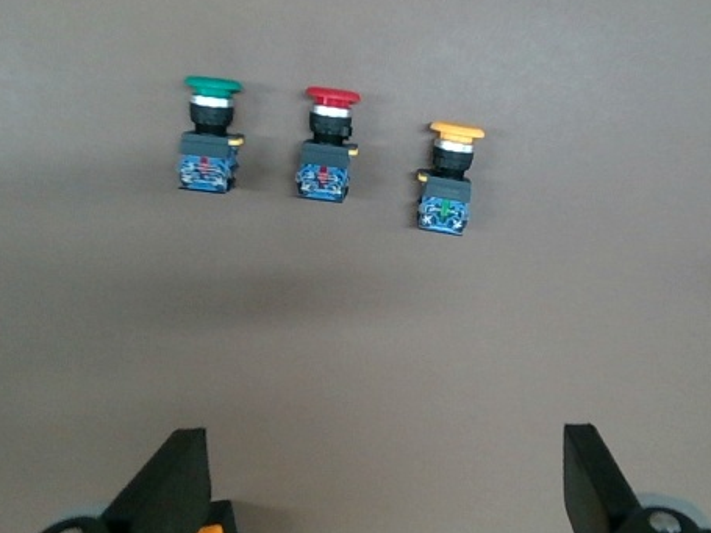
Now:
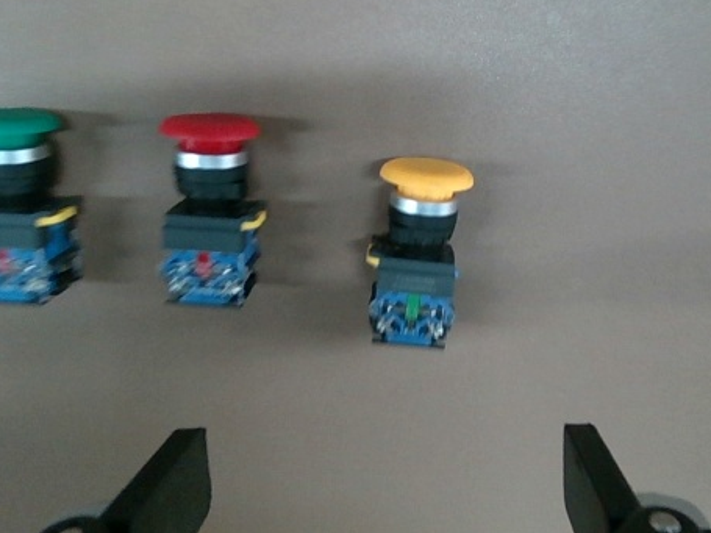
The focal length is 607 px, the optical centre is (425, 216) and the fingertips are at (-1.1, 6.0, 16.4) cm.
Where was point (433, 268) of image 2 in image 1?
[458, 183]
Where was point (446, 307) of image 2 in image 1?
[464, 209]
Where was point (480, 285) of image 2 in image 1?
[484, 204]
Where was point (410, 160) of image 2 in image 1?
[447, 122]
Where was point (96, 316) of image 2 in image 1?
[249, 205]
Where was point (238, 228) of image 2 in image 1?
[346, 153]
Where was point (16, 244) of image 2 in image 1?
[212, 155]
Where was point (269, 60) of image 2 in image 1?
[366, 58]
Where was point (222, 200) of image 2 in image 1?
[337, 136]
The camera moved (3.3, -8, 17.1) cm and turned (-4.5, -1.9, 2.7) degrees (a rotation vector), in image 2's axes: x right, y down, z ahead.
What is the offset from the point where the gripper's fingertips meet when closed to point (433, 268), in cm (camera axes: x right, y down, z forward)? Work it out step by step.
In image 1: (458, 183)
Lens distortion: small
Without the rotation = (458, 183) rotated by (4.5, 1.9, -2.7) degrees = (476, 133)
Parallax in y = 133 - 268 = -135 px
Pixels from centre = 133 - 216 = -83 px
Depth = (focal length × move down - pixels from centre × move ahead) / parallax = (607 × (-8) - (-83) × 17.1) / (-135) = (-4856 - (-1419.3)) / (-135) = -3436.7 / (-135) = 25.5 cm
Right of the camera = (x - centre x) × depth / focal length = (433 - 425) × 25.5 / 607 = 0.3 cm
Down from the camera = (y - centre y) × depth / focal length = (268 - 216) × 25.5 / 607 = 2.2 cm
Offset = (right, down, depth) - fingertips = (0.3, 2.2, 25.5) - (-1.1, 6.0, 16.4) = (1.4, -3.8, 9.1) cm
Would closing now pinch that exact spot? no
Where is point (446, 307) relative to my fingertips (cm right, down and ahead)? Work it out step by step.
In image 1: (464, 209)
Lens distortion: small
Without the rotation = (464, 209) rotated by (4.5, 1.9, -2.7) degrees = (483, 159)
Parallax in y = 159 - 307 = -148 px
Pixels from centre = 159 - 216 = -57 px
Depth = (focal length × move down - pixels from centre × move ahead) / parallax = (607 × (-8) - (-57) × 17.1) / (-148) = (-4856 - (-974.7)) / (-148) = -3881.3 / (-148) = 26.2 cm
Right of the camera = (x - centre x) × depth / focal length = (446 - 425) × 26.2 / 607 = 0.9 cm
Down from the camera = (y - centre y) × depth / focal length = (307 - 216) × 26.2 / 607 = 3.9 cm
Offset = (right, down, depth) - fingertips = (0.9, 3.9, 26.2) - (-1.1, 6.0, 16.4) = (2.0, -2.1, 9.8) cm
Would closing now pinch that exact spot? no
